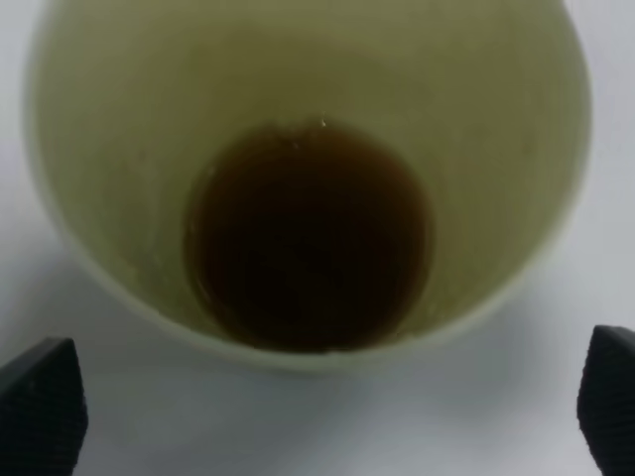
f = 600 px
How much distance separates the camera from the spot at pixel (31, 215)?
17 cm.

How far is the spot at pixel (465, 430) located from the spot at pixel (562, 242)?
6 cm.

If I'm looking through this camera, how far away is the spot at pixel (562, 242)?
17 cm.

